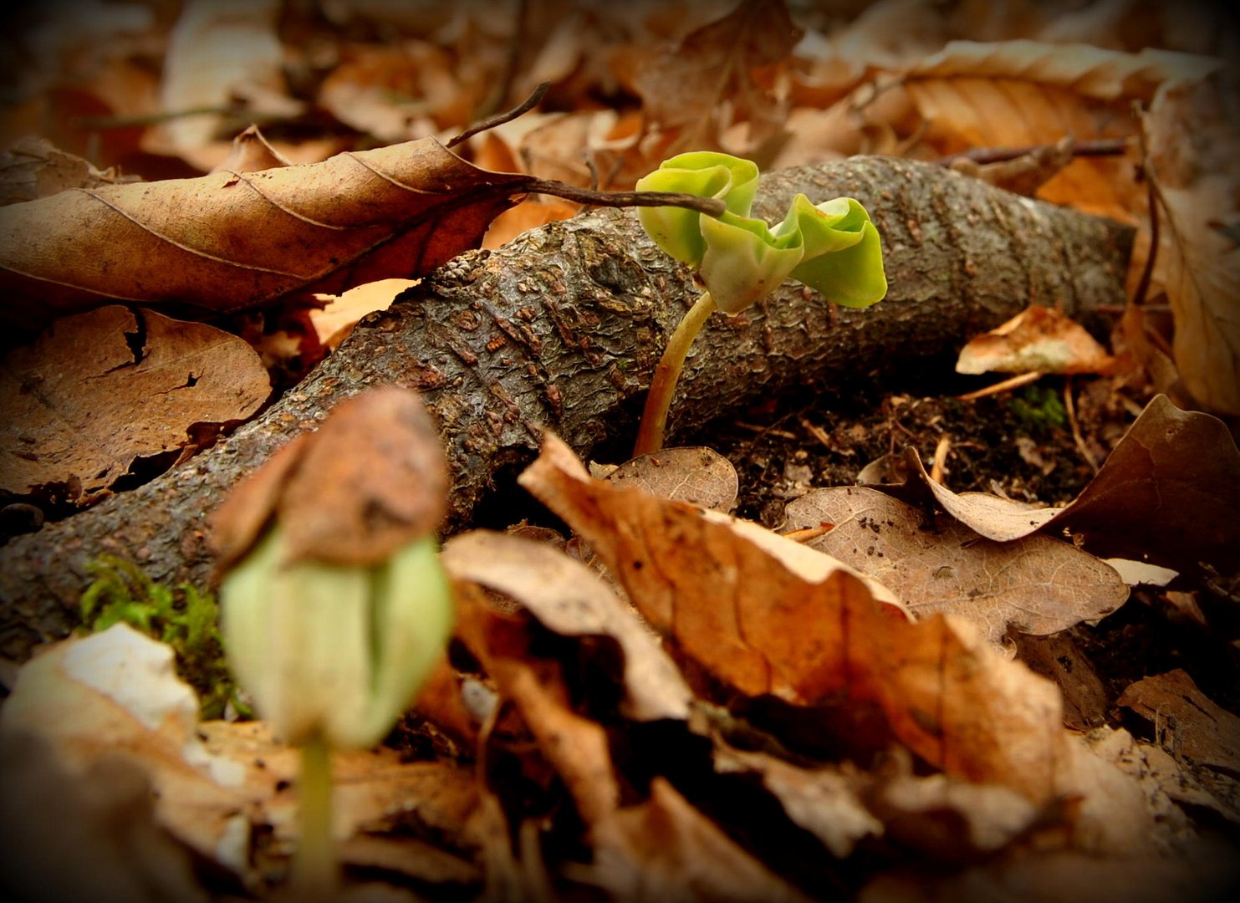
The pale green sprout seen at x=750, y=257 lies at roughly 17.6 cm from the camera.
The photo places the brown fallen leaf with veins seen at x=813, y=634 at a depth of 15.3 cm.
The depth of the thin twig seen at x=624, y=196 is 17.5 cm.
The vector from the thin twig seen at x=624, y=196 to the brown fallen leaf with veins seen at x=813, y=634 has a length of 6.8 cm.
